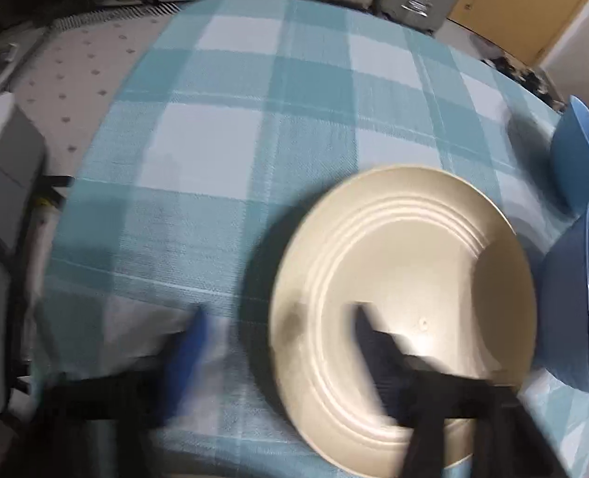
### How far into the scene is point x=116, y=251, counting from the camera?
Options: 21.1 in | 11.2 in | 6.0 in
6.0 in

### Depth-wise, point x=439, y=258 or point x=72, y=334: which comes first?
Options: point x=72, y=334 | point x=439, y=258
point x=72, y=334

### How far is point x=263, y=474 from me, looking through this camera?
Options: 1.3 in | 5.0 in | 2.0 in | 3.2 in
5.0 in

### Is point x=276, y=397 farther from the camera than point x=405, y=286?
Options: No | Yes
No

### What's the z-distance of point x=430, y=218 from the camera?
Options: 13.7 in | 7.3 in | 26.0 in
7.3 in

